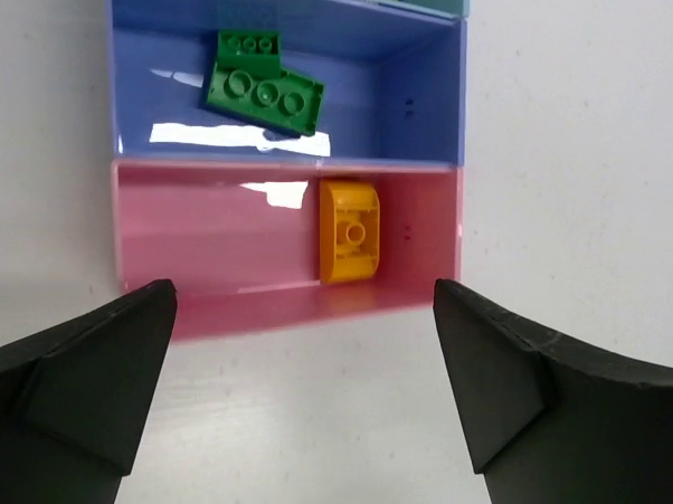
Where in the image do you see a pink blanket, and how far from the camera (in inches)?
No pink blanket in view, so I can't say.

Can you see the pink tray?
yes

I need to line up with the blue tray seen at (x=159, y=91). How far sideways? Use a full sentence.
The lateral shift required before the jaws line up with the blue tray seen at (x=159, y=91) is 3.0 inches to the left.

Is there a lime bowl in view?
no

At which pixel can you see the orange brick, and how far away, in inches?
(x=349, y=230), 10.4 inches

